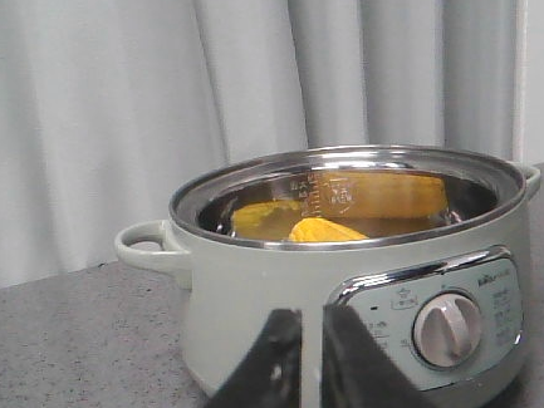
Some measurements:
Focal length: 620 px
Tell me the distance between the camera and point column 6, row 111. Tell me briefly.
Somewhere near 0.666 m.
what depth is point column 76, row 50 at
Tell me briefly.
Close to 0.656 m.
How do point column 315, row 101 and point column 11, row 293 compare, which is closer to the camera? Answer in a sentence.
The closer one is point column 11, row 293.
